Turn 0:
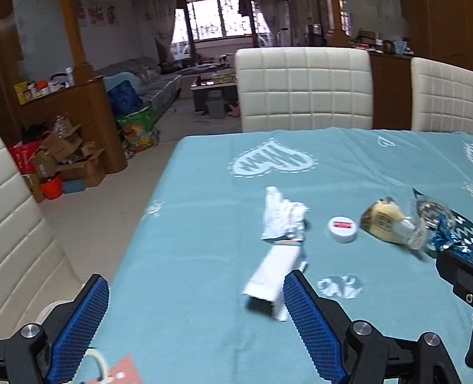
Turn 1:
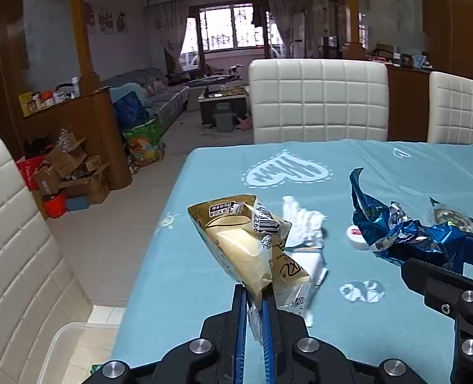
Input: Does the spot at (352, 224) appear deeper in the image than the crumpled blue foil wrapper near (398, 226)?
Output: Yes.
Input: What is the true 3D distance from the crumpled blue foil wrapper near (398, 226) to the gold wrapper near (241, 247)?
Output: 87 millimetres.
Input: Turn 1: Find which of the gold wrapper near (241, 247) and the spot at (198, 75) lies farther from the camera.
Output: The spot at (198, 75).
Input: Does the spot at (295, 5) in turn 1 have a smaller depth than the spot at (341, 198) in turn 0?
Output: No.
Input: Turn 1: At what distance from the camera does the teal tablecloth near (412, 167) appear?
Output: 502 millimetres.
